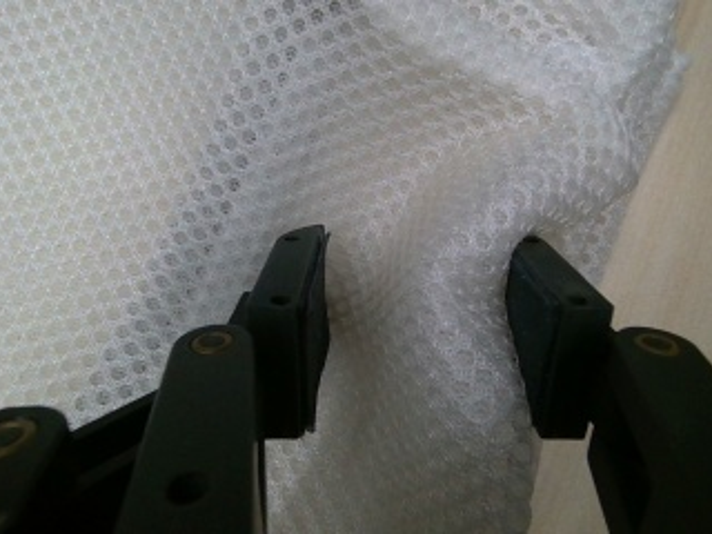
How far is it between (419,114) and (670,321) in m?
0.08

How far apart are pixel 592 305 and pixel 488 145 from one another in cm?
3.8

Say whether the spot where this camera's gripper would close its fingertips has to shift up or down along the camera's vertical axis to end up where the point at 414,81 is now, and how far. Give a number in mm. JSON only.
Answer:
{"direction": "up", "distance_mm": 40}

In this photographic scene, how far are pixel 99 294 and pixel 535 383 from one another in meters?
0.09

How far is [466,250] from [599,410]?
3.4 centimetres

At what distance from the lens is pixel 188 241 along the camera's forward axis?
10.6 centimetres

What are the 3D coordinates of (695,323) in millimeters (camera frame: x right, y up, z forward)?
(79, -13, 109)

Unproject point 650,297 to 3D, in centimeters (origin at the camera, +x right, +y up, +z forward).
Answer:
(6.9, -0.7, 11.1)

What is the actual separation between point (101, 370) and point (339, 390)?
0.170 ft

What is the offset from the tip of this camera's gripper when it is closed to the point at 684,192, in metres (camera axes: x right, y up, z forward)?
(0.065, 0.020, 0.002)

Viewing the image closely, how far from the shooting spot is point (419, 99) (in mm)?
98

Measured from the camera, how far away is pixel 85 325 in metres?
0.11

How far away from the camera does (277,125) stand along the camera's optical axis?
0.348 feet

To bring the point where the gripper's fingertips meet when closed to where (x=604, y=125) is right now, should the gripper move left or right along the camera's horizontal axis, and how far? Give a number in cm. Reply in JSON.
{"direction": "right", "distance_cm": 3.1}

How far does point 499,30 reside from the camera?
0.09 metres

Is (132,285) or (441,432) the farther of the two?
(132,285)

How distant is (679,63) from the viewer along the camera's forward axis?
0.376 feet

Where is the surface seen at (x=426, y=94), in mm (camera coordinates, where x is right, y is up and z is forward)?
(14, 35, 98)

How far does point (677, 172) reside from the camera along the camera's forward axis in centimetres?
11.4

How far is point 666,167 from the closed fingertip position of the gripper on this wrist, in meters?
0.07

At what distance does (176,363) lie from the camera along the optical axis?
0.218 ft

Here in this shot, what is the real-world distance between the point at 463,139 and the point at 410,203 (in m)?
0.02

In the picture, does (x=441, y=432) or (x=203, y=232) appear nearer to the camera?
(x=441, y=432)

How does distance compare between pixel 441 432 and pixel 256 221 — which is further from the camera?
pixel 256 221

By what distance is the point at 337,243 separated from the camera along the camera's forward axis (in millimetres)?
102
